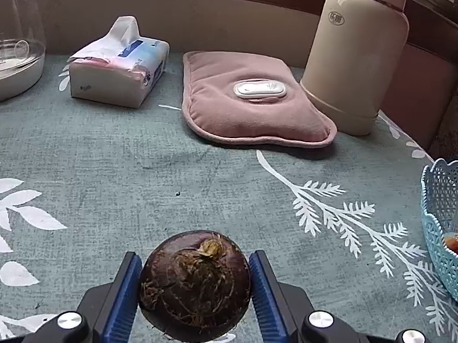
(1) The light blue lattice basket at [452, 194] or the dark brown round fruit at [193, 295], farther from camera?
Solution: light blue lattice basket
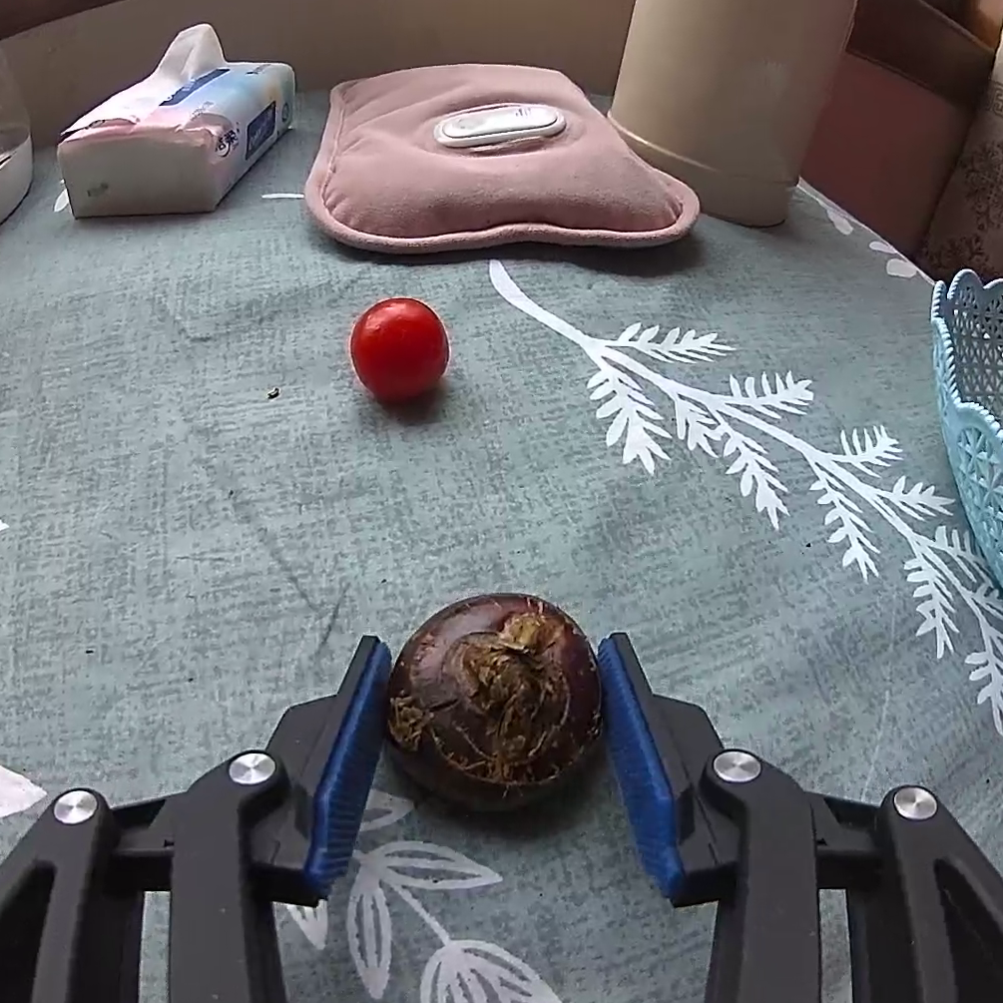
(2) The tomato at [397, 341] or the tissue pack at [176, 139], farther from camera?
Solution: tissue pack
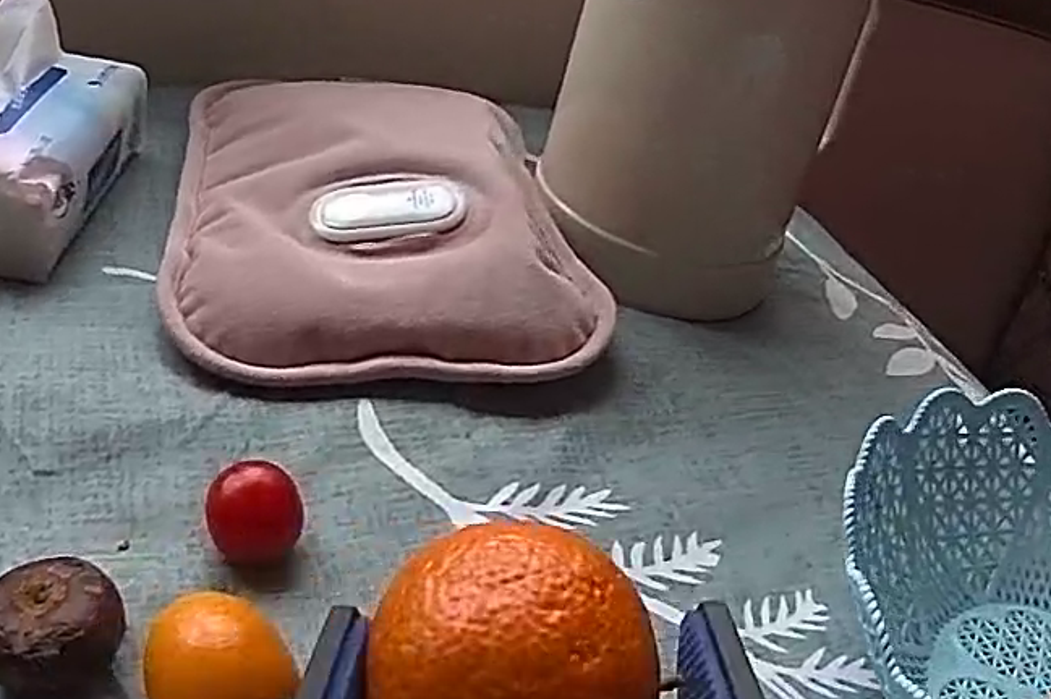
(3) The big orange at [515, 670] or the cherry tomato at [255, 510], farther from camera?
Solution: cherry tomato
